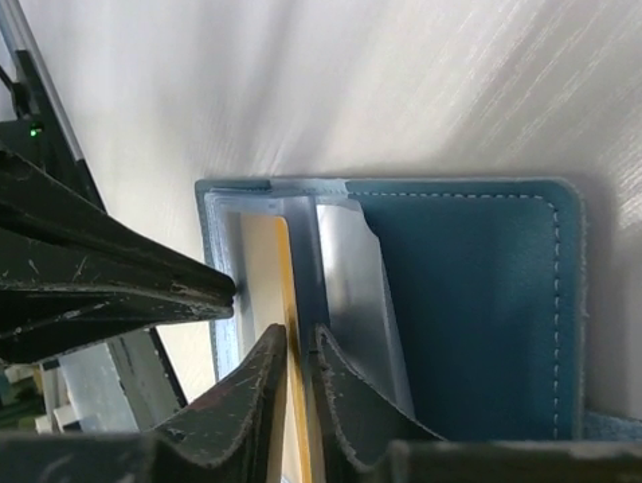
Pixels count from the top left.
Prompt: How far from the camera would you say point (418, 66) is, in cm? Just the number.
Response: 10.9

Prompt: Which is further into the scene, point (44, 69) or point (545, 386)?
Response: point (44, 69)

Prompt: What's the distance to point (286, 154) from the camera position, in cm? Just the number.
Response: 15.7

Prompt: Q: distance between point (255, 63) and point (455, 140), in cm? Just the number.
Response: 7.9

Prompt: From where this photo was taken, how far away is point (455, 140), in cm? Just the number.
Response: 10.5

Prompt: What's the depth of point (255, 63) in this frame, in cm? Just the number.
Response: 16.0

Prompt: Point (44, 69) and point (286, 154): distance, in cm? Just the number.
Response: 35.5

